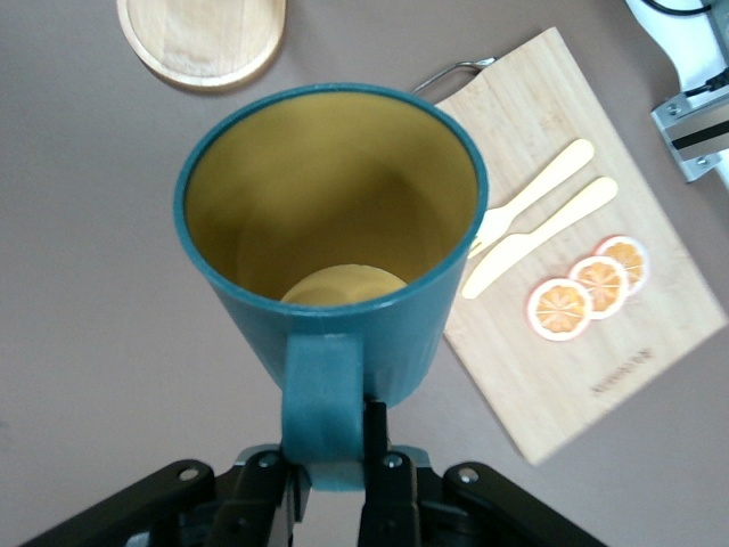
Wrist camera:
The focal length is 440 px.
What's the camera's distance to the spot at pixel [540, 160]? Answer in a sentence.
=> The picture puts the spot at pixel [540, 160] at a depth of 400 millimetres.
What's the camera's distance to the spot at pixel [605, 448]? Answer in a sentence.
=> The picture puts the spot at pixel [605, 448] at a depth of 424 millimetres.
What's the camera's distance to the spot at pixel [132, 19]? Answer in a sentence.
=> The picture puts the spot at pixel [132, 19] at a depth of 363 millimetres.
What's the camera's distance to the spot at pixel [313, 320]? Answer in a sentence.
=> The picture puts the spot at pixel [313, 320] at a depth of 97 millimetres.
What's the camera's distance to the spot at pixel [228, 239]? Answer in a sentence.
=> The picture puts the spot at pixel [228, 239] at a depth of 143 millimetres.
